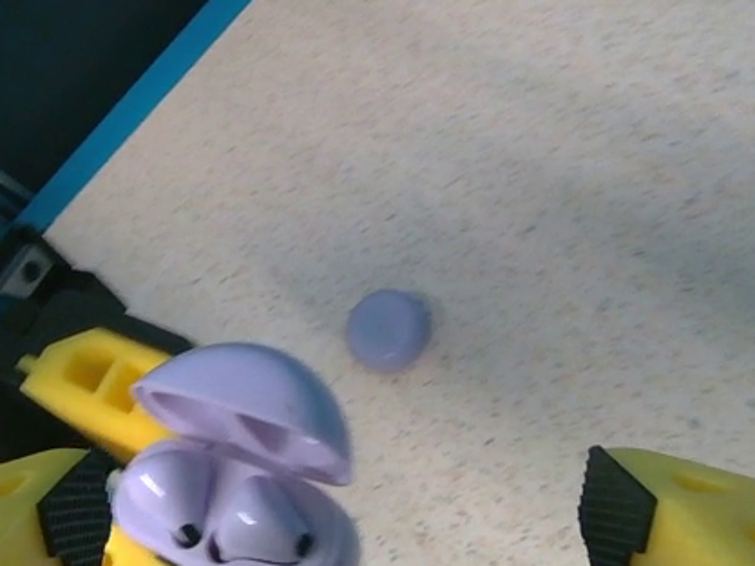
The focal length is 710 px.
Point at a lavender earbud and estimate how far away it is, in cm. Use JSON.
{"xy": [263, 528], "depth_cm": 12.0}
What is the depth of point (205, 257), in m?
0.538
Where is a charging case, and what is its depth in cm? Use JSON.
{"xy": [243, 404], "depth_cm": 12.6}
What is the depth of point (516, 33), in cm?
49.5
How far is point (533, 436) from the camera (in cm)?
35.4
